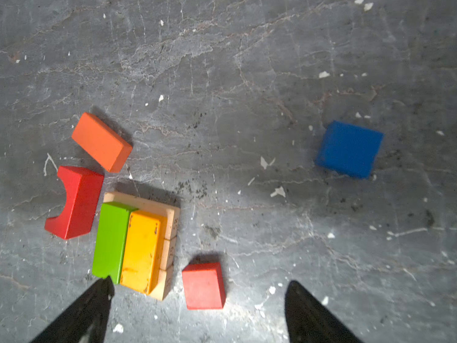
Dragging a cursor across the photo from the right edge to the left edge, which would it pass first, the blue cube at column 350, row 144 or the orange bar at column 100, row 142? the blue cube
Which direction would be a mistaken instruction for sliding from the red block at column 201, row 276 over to the green bar at column 115, row 212 in this image, left or right? right
If every pixel's x is replaced by image width minus x, does the red block at column 201, row 276 then sit to the right or left of the orange bar at column 100, row 142? left
